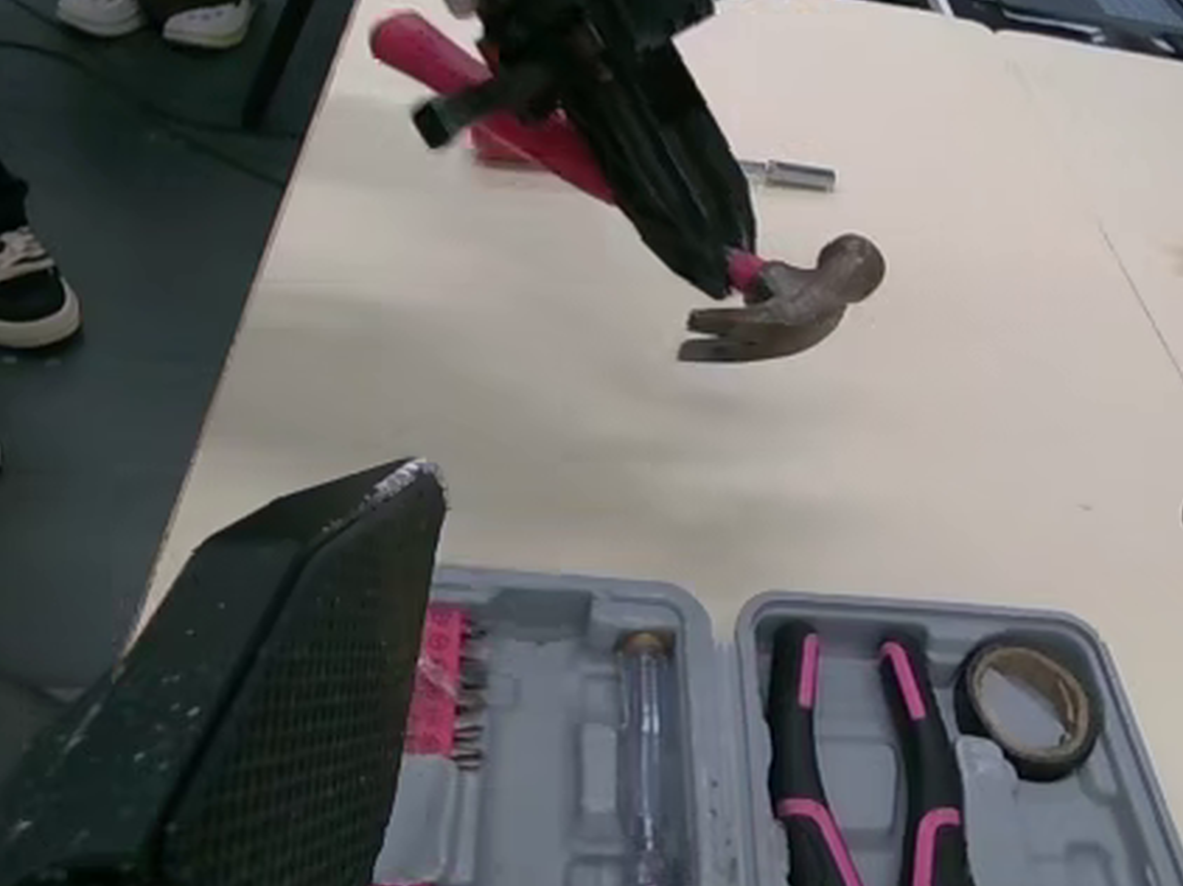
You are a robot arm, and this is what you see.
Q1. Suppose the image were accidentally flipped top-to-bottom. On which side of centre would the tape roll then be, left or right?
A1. Right

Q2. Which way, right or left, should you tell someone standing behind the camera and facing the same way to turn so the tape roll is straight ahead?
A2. Right

